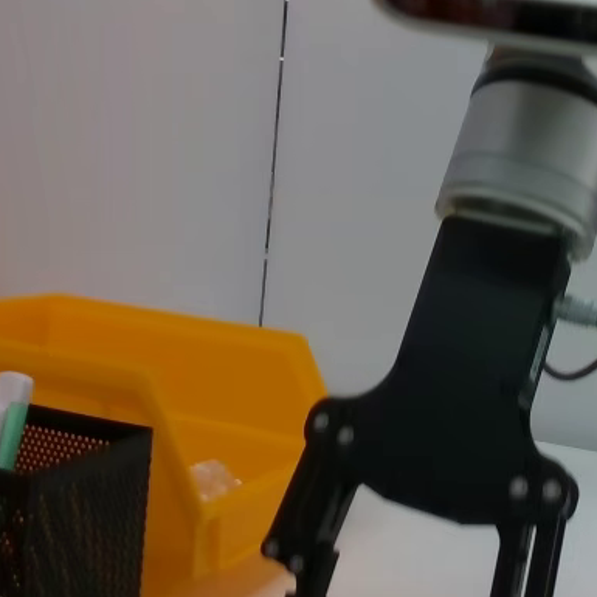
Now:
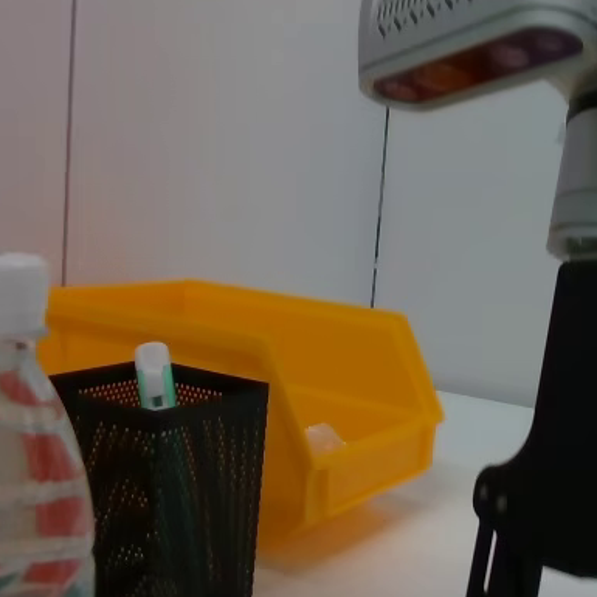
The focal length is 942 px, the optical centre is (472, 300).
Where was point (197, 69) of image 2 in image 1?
[64, 60]
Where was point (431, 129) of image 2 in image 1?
[325, 129]
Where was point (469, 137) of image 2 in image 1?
[365, 138]
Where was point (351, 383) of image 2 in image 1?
[243, 411]
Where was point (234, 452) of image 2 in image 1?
[112, 511]
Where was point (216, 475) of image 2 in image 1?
[90, 540]
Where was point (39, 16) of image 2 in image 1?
out of view
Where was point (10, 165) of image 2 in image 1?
out of view
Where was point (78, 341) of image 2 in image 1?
out of view
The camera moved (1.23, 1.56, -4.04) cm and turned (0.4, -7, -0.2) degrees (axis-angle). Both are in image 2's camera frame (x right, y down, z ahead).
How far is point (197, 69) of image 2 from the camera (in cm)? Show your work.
Match in image 1: (64, 60)
Lens distortion: small
Without the rotation = (64, 60) rotated by (-0.4, 7, 0.2) degrees = (196, 76)
Parallax in y = 76 - 69 = 7 px, too small to triangulate
Depth ≈ 70.6 cm
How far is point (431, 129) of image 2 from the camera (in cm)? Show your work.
Match in image 1: (325, 129)
Lens distortion: small
Without the rotation = (325, 129) rotated by (-0.4, 7, 0.2) degrees = (442, 137)
Parallax in x = 442 - 431 = 11 px
Pixels from centre = 442 - 472 = -30 px
Depth = (focal length × move right - pixels from centre × move ahead) / parallax = (942 × 1.23 - (-30) × (-4.04)) / 11 = (1158.66 - 121.2) / 11 = 1037.46 / 11 = 94.3 cm
